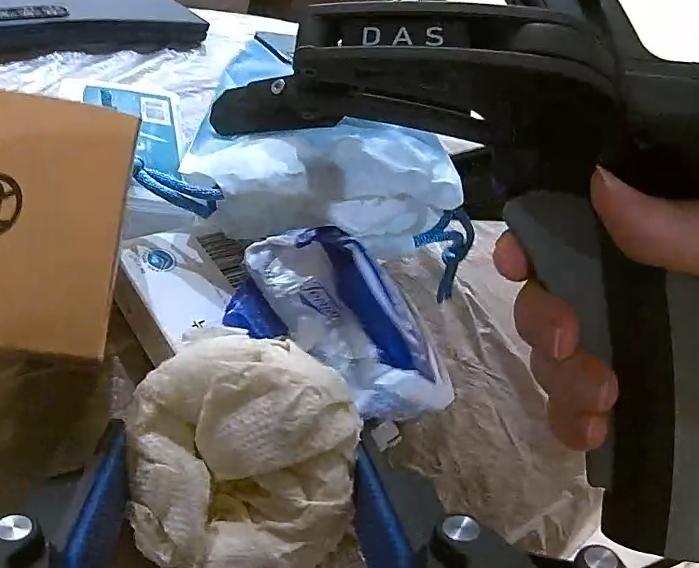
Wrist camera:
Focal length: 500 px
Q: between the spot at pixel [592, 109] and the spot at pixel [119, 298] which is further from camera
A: the spot at pixel [119, 298]
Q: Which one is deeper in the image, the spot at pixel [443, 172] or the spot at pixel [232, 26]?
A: the spot at pixel [232, 26]
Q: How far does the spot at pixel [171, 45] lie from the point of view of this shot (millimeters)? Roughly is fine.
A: 295 millimeters
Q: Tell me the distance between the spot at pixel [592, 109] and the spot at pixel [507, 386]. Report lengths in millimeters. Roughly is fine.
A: 151 millimeters
